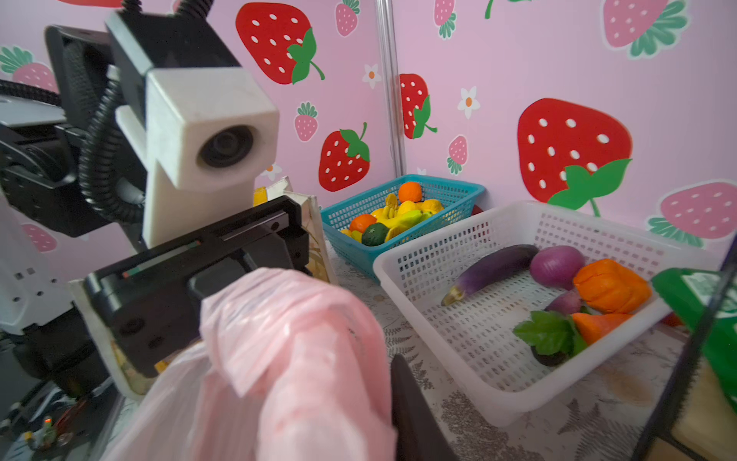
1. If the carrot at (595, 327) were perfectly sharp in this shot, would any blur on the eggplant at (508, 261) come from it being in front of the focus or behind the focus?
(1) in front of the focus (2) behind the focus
(2)
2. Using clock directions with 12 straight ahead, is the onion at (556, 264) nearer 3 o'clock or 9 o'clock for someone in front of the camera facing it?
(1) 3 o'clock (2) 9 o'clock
(2)
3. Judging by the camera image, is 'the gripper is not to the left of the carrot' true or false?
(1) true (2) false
(2)
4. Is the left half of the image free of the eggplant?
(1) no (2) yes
(2)
